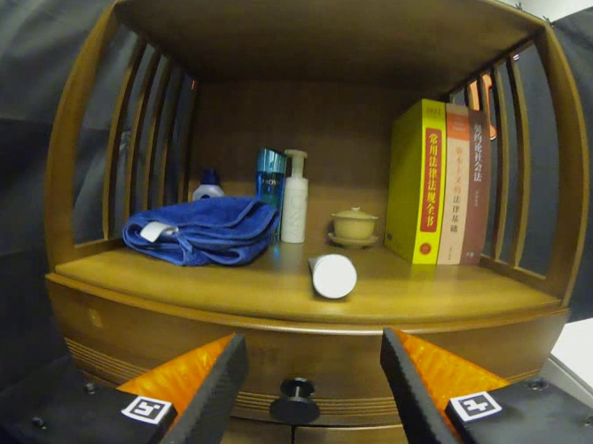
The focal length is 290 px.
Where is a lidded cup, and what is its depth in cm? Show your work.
Pixel: (353, 226)
Opposite edges: (329, 227), (375, 227)
Apparent size = 375 - 329 = 46 px
Physical size ≈ 8.1 cm
Distance = focal length · physical size / apparent size = 290 · 8.1 / 46 = 51.1 cm
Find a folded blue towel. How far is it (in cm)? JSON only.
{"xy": [202, 229], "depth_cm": 32.8}
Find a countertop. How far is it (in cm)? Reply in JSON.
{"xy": [291, 290], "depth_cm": 26.7}
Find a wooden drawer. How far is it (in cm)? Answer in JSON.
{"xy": [308, 361], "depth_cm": 20.3}
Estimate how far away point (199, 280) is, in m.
0.272
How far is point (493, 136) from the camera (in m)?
0.381
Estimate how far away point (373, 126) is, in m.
0.550
